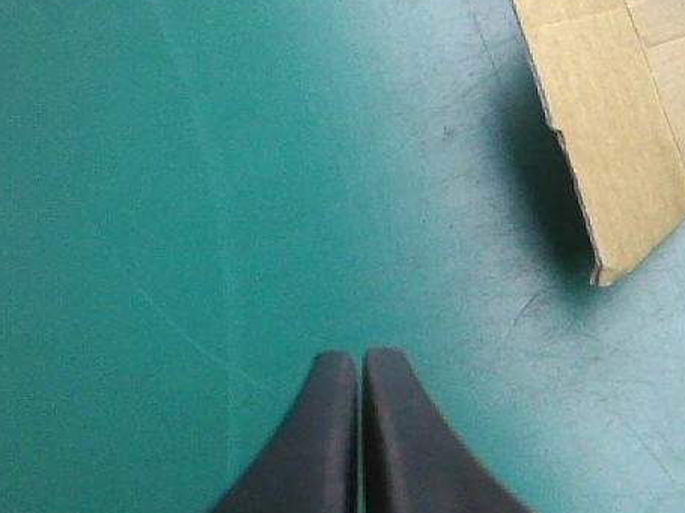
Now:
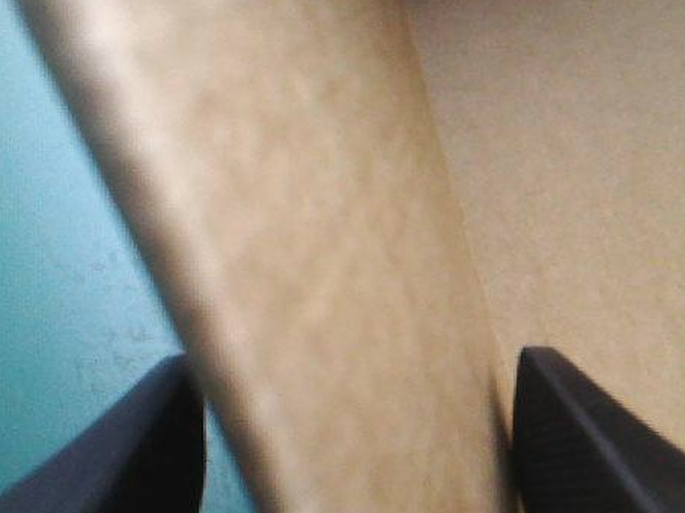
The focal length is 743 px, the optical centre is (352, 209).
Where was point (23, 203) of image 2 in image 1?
out of view
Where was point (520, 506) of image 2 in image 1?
on the gripper
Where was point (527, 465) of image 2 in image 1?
on the gripper
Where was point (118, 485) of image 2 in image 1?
on the gripper
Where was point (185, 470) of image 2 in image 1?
on the gripper
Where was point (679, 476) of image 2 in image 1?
on the gripper
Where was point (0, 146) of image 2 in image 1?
out of view
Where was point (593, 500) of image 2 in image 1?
on the gripper
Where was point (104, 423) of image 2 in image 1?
on the gripper
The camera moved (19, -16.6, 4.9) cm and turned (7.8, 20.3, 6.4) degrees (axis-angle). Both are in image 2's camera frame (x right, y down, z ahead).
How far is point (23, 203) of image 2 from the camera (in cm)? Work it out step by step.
Match in image 1: out of view, so can't triangulate
Estimated depth: about 40.5 cm
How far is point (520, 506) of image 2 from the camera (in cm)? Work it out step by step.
Match in image 1: it moves with the camera, so can't triangulate
Estimated depth: about 12.2 cm
